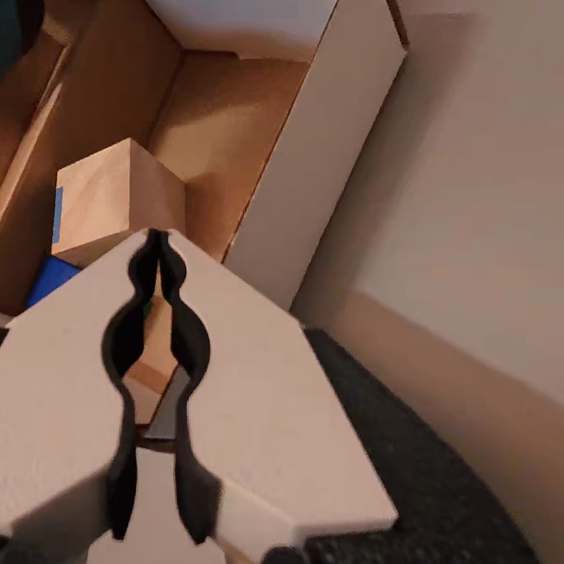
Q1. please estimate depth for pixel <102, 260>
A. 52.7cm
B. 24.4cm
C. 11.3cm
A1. C. 11.3cm

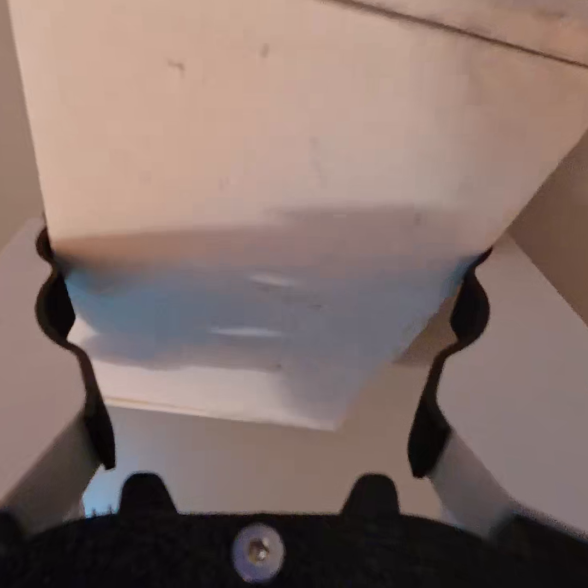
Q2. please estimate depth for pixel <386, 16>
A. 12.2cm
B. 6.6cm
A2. B. 6.6cm

